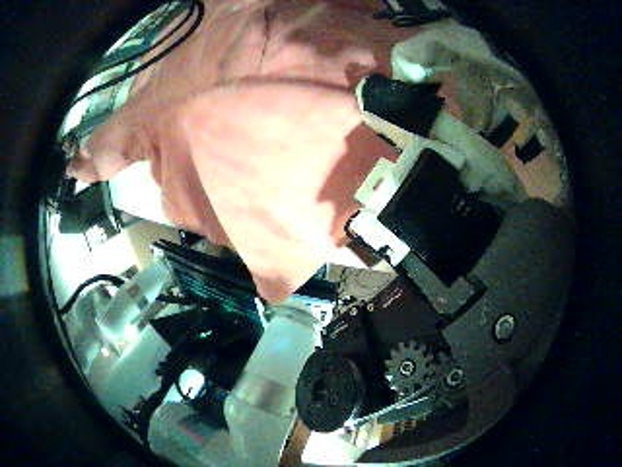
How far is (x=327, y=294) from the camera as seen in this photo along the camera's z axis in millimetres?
220

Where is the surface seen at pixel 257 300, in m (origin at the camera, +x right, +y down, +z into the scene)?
(-0.089, 0.131, 0.248)

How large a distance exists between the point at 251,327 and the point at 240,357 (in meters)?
0.086

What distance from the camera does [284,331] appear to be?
20.1 cm

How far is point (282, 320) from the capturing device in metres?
0.218

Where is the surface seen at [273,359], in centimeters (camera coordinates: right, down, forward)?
(-4.5, 18.0, 15.9)

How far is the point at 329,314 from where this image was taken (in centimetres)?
21.2

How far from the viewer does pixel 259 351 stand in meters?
0.173

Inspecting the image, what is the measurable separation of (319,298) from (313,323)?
58 mm

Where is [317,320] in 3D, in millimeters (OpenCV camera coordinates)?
(21, 153, 224)

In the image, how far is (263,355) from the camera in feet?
0.541

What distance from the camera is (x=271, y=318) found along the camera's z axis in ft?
0.773

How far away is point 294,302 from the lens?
221mm

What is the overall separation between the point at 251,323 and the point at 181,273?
0.823 feet

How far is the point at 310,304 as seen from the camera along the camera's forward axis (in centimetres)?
21.8
